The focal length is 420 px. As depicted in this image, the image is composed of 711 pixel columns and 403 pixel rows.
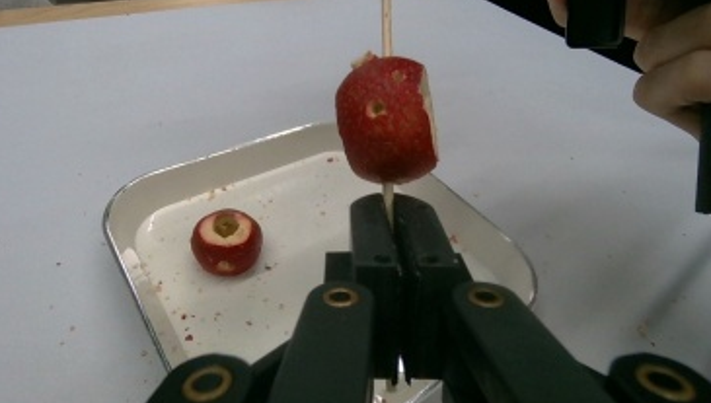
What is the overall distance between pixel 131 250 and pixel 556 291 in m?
0.197

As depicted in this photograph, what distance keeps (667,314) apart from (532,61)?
0.906ft

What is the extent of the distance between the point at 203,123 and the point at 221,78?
5.8cm

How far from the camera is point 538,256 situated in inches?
8.64

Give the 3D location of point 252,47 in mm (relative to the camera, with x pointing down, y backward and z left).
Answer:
(-128, -350, 86)

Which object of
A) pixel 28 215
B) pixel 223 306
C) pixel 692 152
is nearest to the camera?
pixel 223 306

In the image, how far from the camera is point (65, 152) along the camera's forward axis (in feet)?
0.749

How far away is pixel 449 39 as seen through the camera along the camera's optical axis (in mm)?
417

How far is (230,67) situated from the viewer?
321 millimetres

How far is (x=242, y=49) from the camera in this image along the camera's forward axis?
1.133 feet

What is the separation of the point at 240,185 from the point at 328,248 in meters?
0.062

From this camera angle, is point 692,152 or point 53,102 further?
point 692,152

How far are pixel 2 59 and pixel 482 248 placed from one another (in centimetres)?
34.1

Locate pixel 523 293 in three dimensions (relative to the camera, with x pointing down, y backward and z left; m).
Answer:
(0.039, -0.182, -0.072)

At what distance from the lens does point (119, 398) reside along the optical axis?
0.142 m

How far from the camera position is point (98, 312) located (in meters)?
0.164

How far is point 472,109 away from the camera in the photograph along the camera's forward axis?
0.323 meters

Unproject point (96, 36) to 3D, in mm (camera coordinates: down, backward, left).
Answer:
(-132, -331, 206)

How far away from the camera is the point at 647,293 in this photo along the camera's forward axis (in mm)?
211

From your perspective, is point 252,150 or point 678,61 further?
point 252,150

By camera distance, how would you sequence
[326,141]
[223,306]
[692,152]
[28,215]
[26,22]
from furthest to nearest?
1. [26,22]
2. [692,152]
3. [326,141]
4. [28,215]
5. [223,306]

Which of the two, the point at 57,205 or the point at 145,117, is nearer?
the point at 57,205

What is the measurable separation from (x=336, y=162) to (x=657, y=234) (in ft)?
0.618
